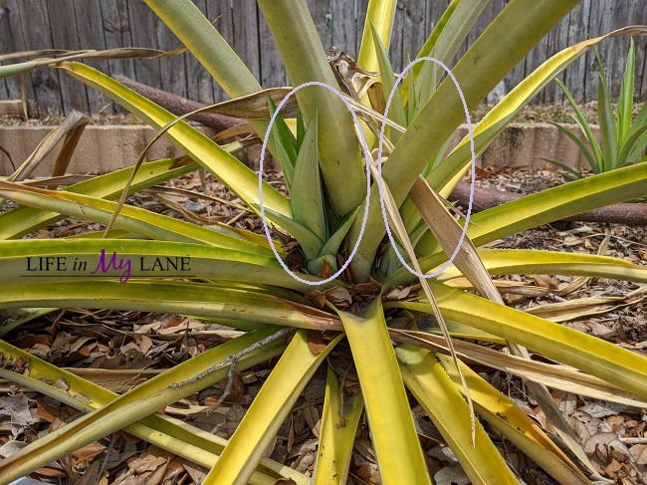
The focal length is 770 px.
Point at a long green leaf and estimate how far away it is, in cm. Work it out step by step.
Location: (185, 138)
Endpoints: (64, 63), (289, 212)
Size in pixels = sqrt((289 - 64)^2 + (212 - 63)^2) = 270 px
True size ≈ 42.0 cm
Depth = focal length * true size / size in pixels = 770 * 42.0 / 270 = 119.8 cm
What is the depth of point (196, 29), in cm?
104.0
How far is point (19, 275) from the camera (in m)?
0.951
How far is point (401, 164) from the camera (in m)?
0.958
